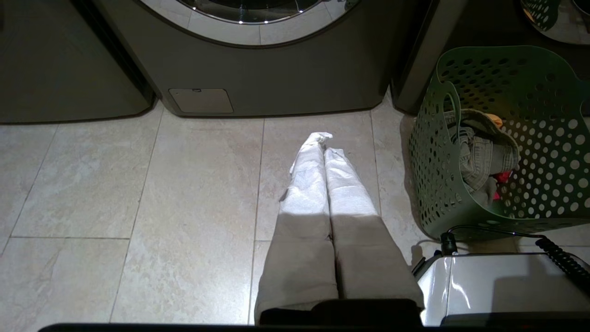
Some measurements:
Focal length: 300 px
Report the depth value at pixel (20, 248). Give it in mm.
779 mm
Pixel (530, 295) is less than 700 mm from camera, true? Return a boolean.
true
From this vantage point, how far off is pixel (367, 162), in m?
0.855 m
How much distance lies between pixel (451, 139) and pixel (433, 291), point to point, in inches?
10.7 in
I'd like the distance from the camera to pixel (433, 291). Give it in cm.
49.4 cm
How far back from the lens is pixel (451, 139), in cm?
55.6 cm
